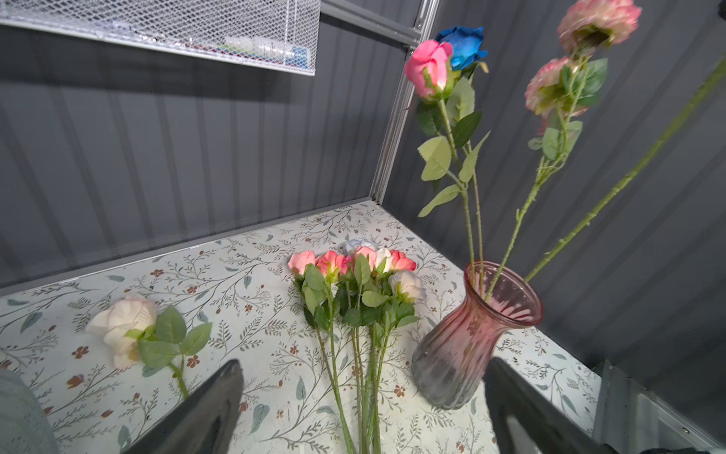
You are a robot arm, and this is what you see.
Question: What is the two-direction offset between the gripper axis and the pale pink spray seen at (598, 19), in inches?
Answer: 11.0 right, 6.2 up

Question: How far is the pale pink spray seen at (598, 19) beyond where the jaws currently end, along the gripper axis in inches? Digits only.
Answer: 11.9

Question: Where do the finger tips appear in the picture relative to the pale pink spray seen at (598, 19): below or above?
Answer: below

